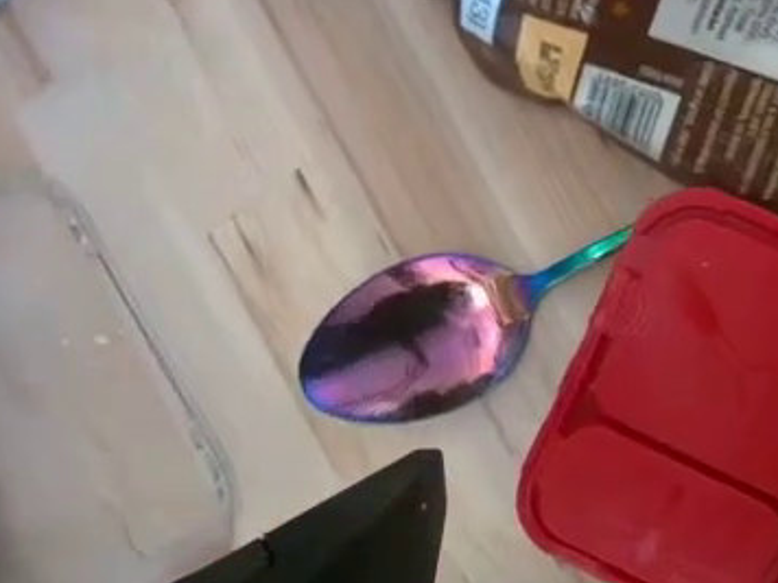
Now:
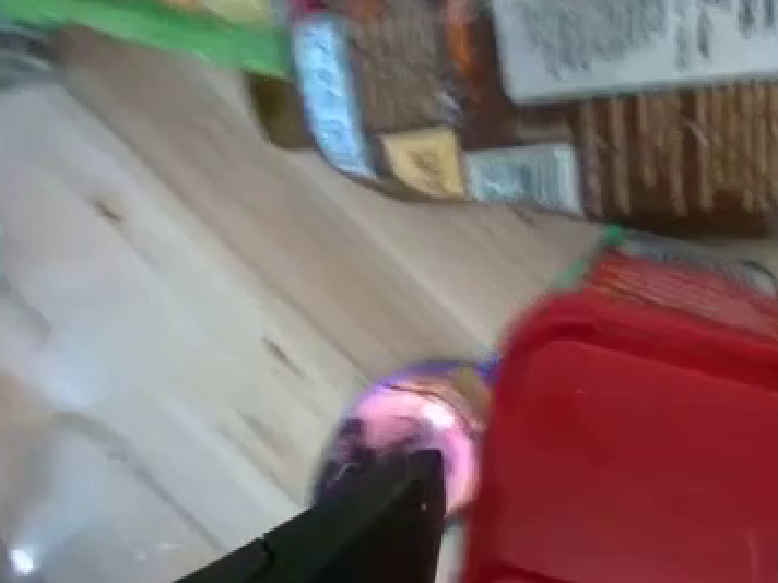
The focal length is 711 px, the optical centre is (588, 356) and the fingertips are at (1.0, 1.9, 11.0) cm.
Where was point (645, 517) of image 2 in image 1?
[734, 387]
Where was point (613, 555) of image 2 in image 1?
[695, 415]
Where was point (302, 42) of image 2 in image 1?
out of view
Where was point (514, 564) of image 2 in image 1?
[605, 412]
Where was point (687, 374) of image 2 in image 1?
out of view
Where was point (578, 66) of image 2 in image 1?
[716, 32]
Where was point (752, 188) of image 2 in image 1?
out of view
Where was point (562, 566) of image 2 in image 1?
[648, 421]
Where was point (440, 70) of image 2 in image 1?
out of view
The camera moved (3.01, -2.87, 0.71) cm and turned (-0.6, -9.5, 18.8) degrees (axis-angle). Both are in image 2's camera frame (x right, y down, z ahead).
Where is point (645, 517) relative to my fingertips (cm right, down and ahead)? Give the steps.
In image 1: (734, 387)
Lens distortion: small
Corrected for the turn = (734, 387) rotated by (0.6, 9.5, -18.8) degrees = (861, 310)
Parallax in x = 861 - 645 = 216 px
Pixels from centre = 861 - 588 = 273 px
Depth = (focal length * move right - pixels from centre * move ahead) / parallax = (711 * 3.01 - 273 * 0.71) / 216 = (2140.11 - 193.83) / 216 = 1946.28 / 216 = 9.0 cm
Right of the camera = (x - centre x) * depth / focal length = (645 - 588) * 9.0 / 711 = 0.7 cm
Down from the camera = (y - centre y) * depth / focal length = (517 - 356) * 9.0 / 711 = 2.0 cm
From the fingertips = (right, down, depth) - fingertips = (0.7, 2.0, 9.0) - (1.0, 1.9, 11.0) = (-0.3, 0.1, -2.0) cm
Would the fingertips close on that exact spot? yes
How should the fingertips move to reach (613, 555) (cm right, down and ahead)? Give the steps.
In image 1: (695, 415)
Lens distortion: small
Corrected for the turn = (695, 415) rotated by (0.6, 9.5, -18.8) degrees = (830, 351)
Parallax in x = 830 - 613 = 217 px
Pixels from centre = 830 - 588 = 242 px
Depth = (focal length * move right - pixels from centre * move ahead) / parallax = (711 * 3.01 - 242 * 0.71) / 217 = (2140.11 - 171.82) / 217 = 1968.29 / 217 = 9.1 cm
Right of the camera = (x - centre x) * depth / focal length = (613 - 588) * 9.1 / 711 = 0.3 cm
Down from the camera = (y - centre y) * depth / focal length = (555 - 356) * 9.1 / 711 = 2.5 cm
From the fingertips = (right, down, depth) - fingertips = (0.3, 2.5, 9.1) - (1.0, 1.9, 11.0) = (-0.7, 0.6, -1.9) cm
Would the fingertips close on that exact spot? yes
